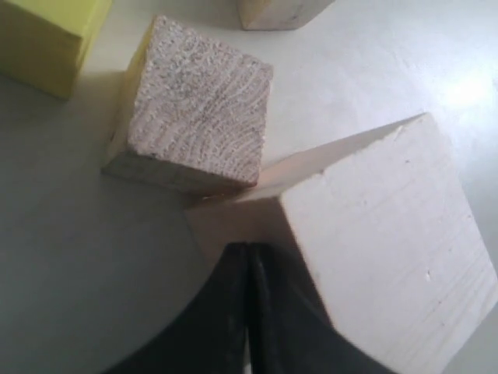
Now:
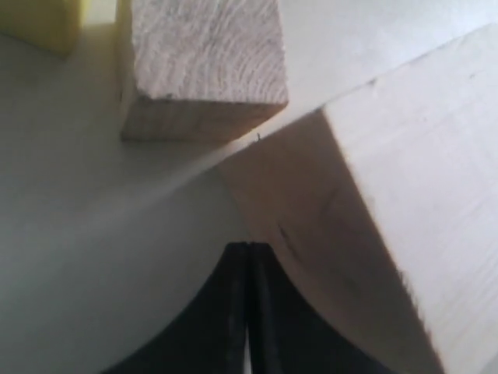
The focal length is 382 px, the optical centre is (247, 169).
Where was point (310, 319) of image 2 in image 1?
on the gripper
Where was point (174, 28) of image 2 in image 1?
[177, 98]
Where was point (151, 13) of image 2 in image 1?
[157, 85]
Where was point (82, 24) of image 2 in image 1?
[84, 72]
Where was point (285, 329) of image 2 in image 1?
on the gripper
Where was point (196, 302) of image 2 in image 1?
on the gripper
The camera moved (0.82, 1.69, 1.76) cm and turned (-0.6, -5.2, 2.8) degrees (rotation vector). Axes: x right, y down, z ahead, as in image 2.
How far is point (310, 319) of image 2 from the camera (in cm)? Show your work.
Same point in image 1: it moves with the camera, so can't triangulate
Estimated depth ≈ 7.6 cm
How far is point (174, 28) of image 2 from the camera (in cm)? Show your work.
Same point in image 1: (177, 98)
Lens distortion: small
With the camera's turn undone = (177, 98) rotated by (0.6, 5.2, -2.8) degrees = (209, 97)
Disparity in y = 97 - 28 = 69 px
Pixels from centre = 97 - 169 = -72 px
Depth = (focal length × move down - pixels from centre × move ahead) / disparity = (382 × 1.69 - (-72) × 1.76) / 69 = (645.58 - (-126.72)) / 69 = 772.3 / 69 = 11.2 cm
